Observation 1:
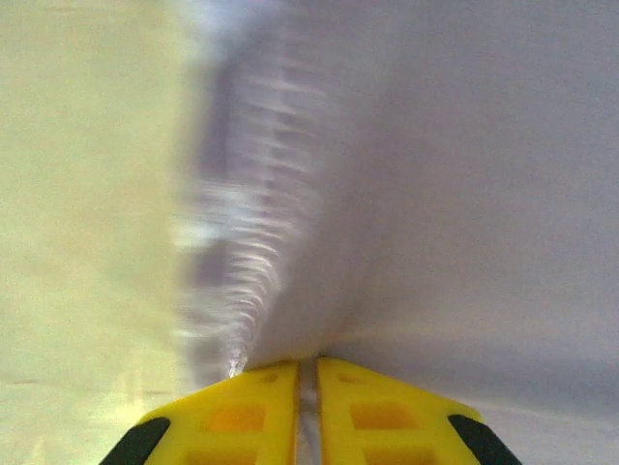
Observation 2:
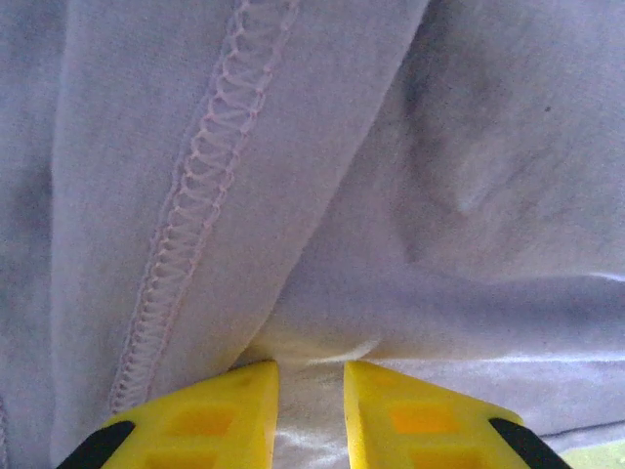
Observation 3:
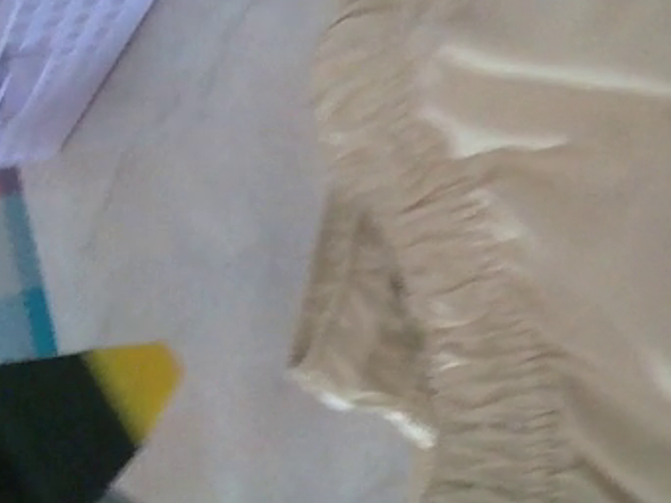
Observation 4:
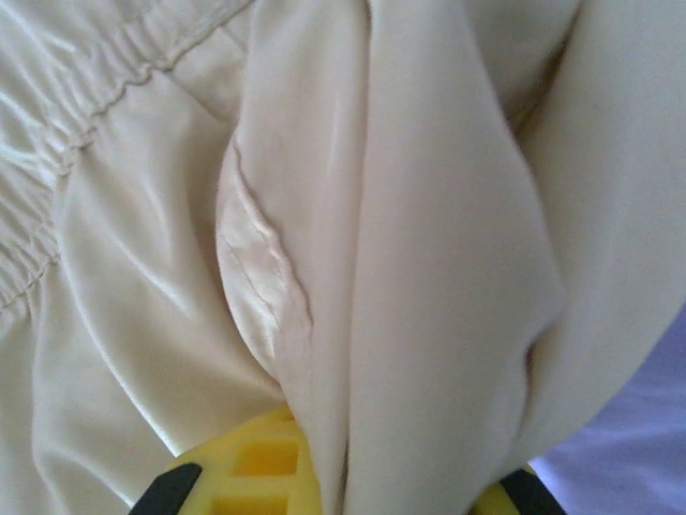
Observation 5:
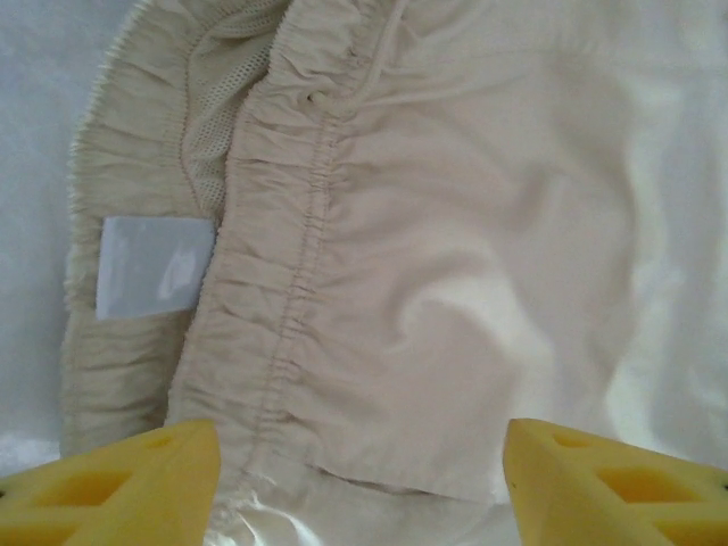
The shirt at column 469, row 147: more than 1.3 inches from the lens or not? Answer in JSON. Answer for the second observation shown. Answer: {"result": true}
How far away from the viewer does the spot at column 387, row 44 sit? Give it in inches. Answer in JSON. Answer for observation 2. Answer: {"result_in": 2.5}
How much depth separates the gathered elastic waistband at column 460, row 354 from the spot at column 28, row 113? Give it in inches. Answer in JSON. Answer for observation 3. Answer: {"result_in": 8.8}
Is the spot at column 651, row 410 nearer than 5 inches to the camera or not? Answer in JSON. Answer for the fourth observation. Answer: {"result": false}
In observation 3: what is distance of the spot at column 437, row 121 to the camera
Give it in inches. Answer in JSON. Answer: {"result_in": 8.2}
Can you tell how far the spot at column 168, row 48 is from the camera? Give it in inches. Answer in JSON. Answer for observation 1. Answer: {"result_in": 2.4}
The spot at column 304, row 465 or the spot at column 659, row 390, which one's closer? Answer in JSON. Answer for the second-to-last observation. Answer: {"result": "spot at column 304, row 465"}
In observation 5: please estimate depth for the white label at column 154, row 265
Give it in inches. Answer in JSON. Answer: {"result_in": 6.8}
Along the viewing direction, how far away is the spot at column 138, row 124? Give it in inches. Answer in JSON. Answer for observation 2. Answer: {"result_in": 2.6}
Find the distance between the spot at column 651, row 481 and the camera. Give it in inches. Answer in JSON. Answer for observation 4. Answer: {"result_in": 8.3}
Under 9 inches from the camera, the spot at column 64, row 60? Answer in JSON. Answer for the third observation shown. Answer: {"result": false}
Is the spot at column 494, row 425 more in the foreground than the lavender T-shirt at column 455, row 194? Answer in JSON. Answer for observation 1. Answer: {"result": false}
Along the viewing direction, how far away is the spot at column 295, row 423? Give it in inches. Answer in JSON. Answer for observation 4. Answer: {"result_in": 3.0}
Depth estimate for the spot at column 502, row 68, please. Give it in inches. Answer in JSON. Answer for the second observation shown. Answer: {"result_in": 2.8}
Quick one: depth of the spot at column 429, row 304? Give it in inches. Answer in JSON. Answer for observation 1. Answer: {"result_in": 3.1}
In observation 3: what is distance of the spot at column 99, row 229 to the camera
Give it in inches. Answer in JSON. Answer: {"result_in": 21.2}
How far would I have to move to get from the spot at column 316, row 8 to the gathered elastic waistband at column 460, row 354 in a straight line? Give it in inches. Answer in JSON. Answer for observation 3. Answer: {"result_in": 6.4}
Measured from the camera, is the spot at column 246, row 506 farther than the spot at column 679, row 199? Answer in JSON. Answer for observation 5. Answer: {"result": false}
